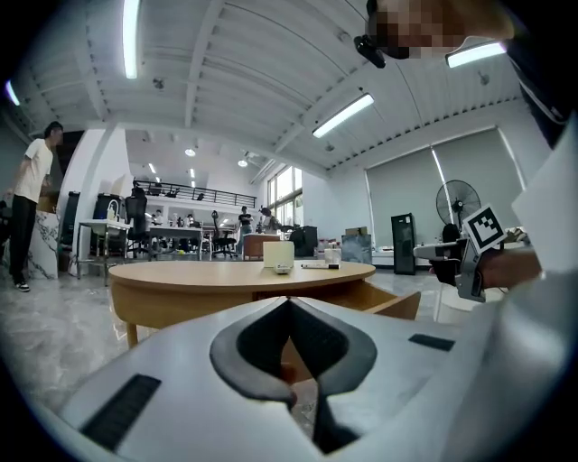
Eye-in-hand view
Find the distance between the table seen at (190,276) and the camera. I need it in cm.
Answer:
Depth: 31.2 cm.
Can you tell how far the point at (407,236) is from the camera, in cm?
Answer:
Roughly 194.4 cm from the viewpoint.
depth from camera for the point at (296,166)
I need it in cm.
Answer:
The depth is 354.2 cm.
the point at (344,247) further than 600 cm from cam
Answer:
no
